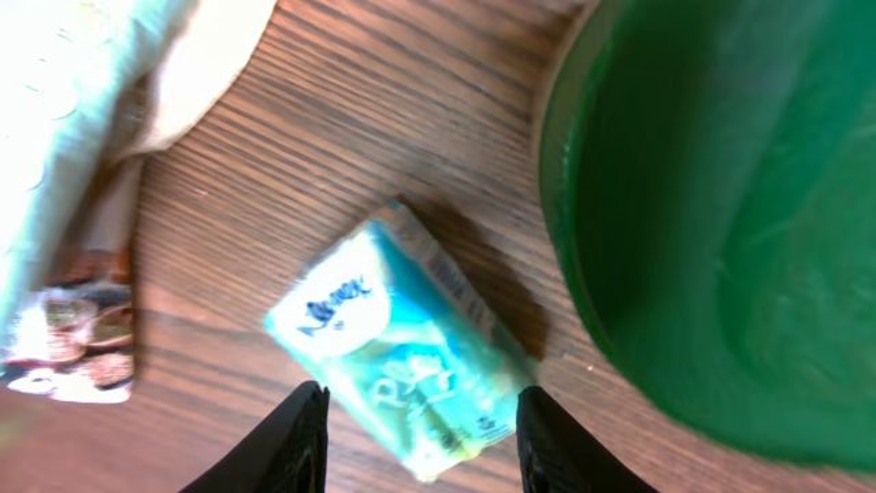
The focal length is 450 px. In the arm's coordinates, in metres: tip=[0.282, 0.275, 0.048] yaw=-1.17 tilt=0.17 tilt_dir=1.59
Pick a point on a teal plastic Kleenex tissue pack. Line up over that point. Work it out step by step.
Teal plastic Kleenex tissue pack: at (385, 292)
Spot straight below the gripper: (446, 353)
Gap right in the image ≈ -0.016 m
Gap up in the image ≈ 0.016 m
Image right, in the arm's axes = (cos(yaw), sin(yaw)) = (cos(-1.17), sin(-1.17)) = (0.390, -0.921)
Image up, in the arm's axes = (-sin(yaw), cos(yaw)) = (0.921, 0.390)
Move = gap right * image right + gap up * image up = -0.016 * (0.390, -0.921) + 0.016 * (0.921, 0.390) = (0.008, 0.021) m
New position = tip + move = (0.282, 0.275) + (0.008, 0.021) = (0.290, 0.296) m
Length of the move = sqrt(0.008^2 + 0.021^2) = 0.022 m
Lined up already (within 0.02 m)? 0.022 >= 0.02, so no
